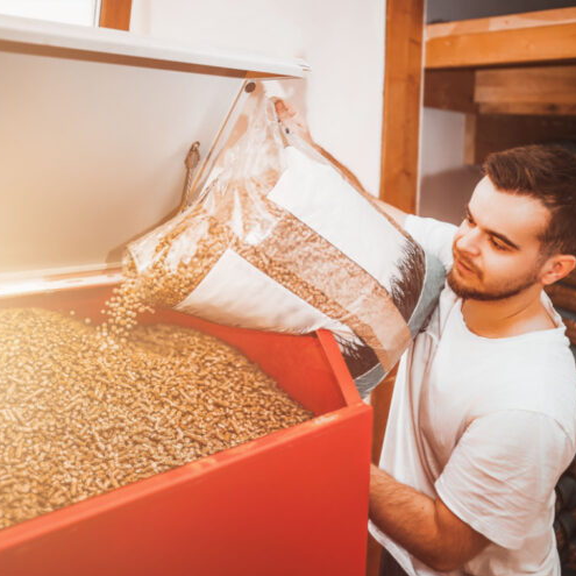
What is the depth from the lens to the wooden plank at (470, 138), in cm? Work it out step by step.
Edge pixels: (470, 112), (469, 165)
Real span across the view: about 22.0 cm
Apparent span = sqrt((470 - 469)^2 + (165 - 112)^2) = 53 px
Focal length: about 530 px
Distance = focal length * real span / apparent span = 530 * 22.0 / 53 = 220.0 cm
